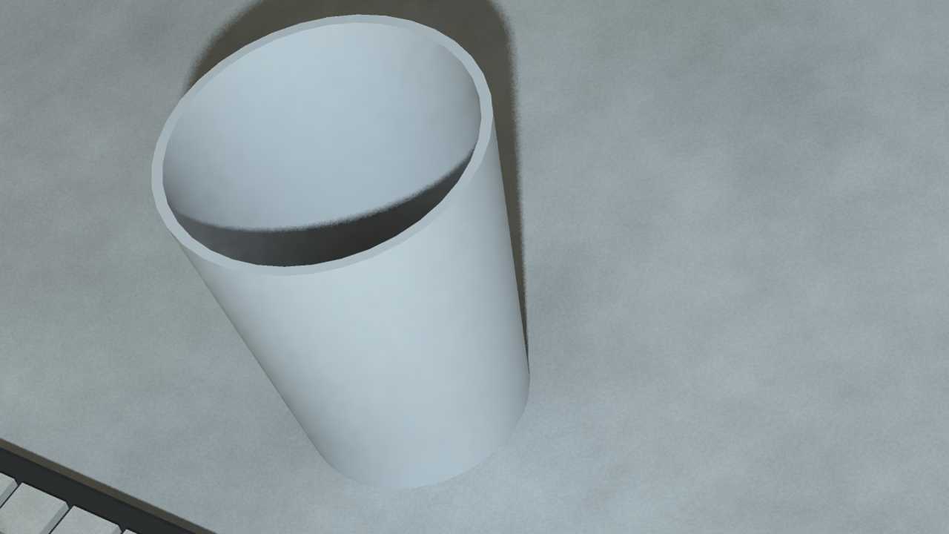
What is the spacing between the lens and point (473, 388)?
3.103ft

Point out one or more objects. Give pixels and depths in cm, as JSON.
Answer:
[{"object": "cup", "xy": [341, 182], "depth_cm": 97.6}]

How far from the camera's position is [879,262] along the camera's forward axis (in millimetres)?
985

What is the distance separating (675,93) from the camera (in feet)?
3.431

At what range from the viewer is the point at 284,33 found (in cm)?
94.4

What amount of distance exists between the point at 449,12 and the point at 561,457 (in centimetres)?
18.2

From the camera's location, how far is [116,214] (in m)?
1.066

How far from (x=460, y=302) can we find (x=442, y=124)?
0.058 metres

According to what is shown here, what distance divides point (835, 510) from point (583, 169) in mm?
151

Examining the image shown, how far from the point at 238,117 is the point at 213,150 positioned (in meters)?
0.012

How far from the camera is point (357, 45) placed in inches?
37.24

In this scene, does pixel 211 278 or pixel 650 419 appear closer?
pixel 211 278

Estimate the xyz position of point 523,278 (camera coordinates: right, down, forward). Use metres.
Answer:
(0.014, 0.003, 1.012)

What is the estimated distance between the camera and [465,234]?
903mm

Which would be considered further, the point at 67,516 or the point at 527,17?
the point at 527,17

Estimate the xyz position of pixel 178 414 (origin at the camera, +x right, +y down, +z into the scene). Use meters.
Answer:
(-0.084, 0.041, 1.008)

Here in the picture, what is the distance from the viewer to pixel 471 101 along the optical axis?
928 millimetres
